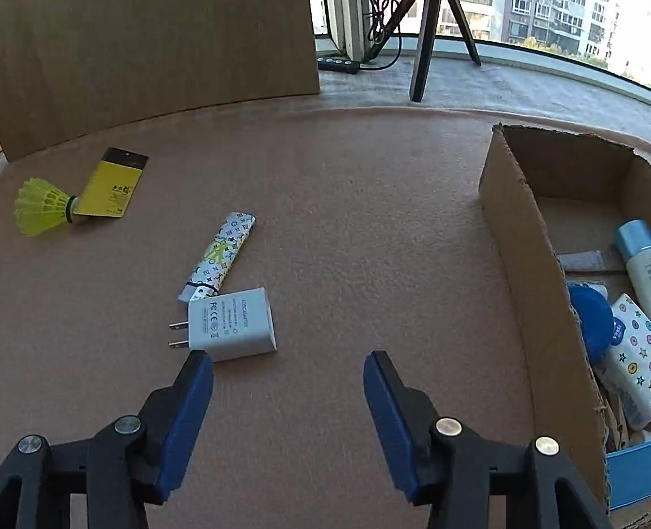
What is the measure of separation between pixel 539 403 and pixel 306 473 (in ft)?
0.43

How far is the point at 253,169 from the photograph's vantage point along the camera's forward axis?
295mm

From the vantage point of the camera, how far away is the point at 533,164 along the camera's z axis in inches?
9.12

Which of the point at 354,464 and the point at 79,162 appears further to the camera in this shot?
the point at 79,162

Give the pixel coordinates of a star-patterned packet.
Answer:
[641, 357]

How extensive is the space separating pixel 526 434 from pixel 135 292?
0.27 meters

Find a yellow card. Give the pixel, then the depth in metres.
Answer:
(113,185), 0.286 metres

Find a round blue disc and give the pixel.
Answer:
(590, 318)

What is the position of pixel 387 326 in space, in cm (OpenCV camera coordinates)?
(3.7, 3.6, 20.1)

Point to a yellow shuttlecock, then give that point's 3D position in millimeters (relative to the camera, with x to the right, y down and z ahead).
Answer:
(40, 208), at (-267, -55, 244)

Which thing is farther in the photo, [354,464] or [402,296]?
[402,296]

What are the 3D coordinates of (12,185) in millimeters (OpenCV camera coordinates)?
(-458, -122, 348)

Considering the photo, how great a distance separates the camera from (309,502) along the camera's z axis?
14.5 centimetres

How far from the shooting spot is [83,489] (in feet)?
0.18

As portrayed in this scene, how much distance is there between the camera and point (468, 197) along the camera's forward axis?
0.26 meters

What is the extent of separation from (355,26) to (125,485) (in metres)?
0.51

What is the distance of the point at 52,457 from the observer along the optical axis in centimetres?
5.6

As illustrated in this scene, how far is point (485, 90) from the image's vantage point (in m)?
0.38

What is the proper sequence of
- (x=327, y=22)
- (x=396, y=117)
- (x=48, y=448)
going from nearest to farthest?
(x=48, y=448) < (x=396, y=117) < (x=327, y=22)

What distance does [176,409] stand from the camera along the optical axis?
0.08 meters

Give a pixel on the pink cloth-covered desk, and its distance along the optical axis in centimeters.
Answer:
[342, 193], 26.9 centimeters

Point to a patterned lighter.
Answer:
(221,258)

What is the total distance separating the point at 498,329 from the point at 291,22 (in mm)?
358
